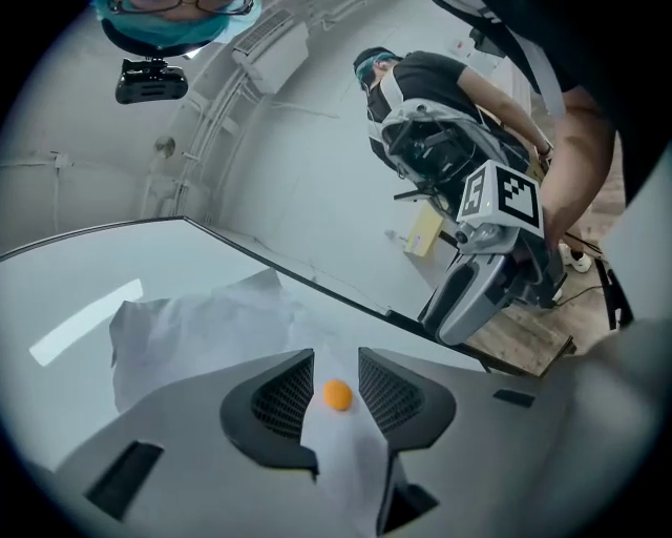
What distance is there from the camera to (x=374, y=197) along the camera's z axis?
62.53 inches

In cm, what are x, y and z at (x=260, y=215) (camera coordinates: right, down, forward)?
(-91.7, -65.4, 178.2)

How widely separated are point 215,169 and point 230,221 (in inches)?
26.88

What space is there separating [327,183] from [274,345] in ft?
5.871

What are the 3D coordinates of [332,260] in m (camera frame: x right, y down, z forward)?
(-0.040, -0.106, 1.823)

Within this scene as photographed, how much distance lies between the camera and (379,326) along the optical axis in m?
0.292

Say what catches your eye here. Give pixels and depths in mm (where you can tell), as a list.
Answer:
- magnet [337,395]: 125 mm
- paper [200,326]
- whiteboard [105,273]

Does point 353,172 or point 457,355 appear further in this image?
point 353,172

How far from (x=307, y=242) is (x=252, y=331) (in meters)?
1.726

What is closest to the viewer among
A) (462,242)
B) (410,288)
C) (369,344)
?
(462,242)

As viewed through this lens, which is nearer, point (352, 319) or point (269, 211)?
point (352, 319)

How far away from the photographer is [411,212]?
5.161 ft

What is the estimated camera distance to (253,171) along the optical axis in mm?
1643

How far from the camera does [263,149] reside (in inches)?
61.65

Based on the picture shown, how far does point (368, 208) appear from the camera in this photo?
64.06 inches

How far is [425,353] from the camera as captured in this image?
0.261 m

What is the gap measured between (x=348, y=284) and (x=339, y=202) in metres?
0.944

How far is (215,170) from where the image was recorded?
1.469 m
